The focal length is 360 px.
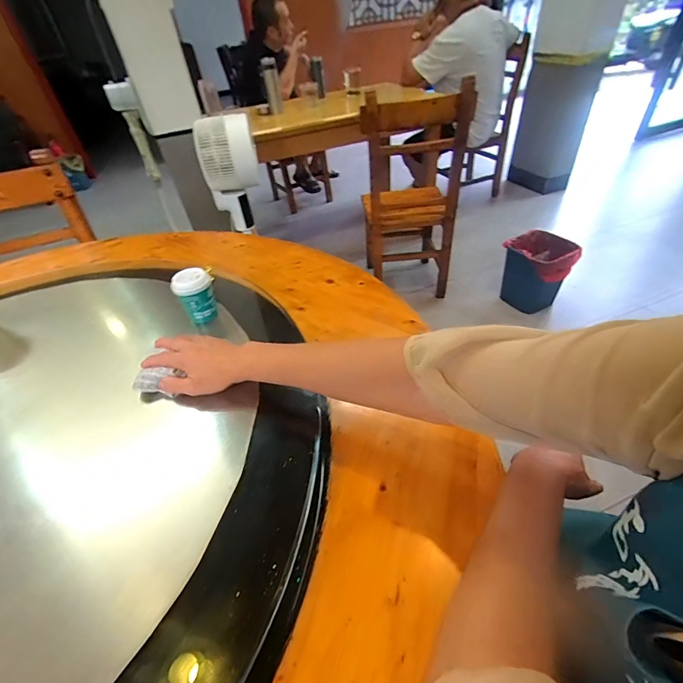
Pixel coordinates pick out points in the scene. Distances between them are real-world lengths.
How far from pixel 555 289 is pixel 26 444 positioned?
270.7 centimetres

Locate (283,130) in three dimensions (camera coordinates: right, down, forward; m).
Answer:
(-0.247, -0.893, 1.537)

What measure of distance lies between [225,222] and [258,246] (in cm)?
106.5

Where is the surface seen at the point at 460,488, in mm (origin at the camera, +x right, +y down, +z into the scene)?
(135, 167, 412)

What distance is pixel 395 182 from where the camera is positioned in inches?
100.34

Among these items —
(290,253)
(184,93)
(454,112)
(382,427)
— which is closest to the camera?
(382,427)

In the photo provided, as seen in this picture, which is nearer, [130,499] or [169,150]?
[169,150]

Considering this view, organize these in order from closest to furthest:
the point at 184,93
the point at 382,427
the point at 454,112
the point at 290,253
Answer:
the point at 382,427 → the point at 290,253 → the point at 454,112 → the point at 184,93

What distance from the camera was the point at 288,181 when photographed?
261.1 cm

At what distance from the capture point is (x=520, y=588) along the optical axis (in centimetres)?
30.0

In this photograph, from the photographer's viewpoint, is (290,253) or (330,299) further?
(290,253)

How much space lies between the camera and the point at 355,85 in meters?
1.893

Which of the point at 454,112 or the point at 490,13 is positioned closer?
the point at 454,112

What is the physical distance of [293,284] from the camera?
0.730 meters

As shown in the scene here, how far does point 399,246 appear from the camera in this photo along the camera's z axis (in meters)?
1.995

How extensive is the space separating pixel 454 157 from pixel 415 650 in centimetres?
255.1

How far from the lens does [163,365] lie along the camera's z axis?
1.639 ft

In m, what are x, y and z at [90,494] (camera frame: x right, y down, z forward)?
(-1.507, 0.915, 2.175)

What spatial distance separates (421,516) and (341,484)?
9.2 centimetres

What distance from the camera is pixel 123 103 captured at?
1793mm

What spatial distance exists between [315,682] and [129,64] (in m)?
1.836

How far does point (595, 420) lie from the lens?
23.8 centimetres

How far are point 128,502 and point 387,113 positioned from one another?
2324mm
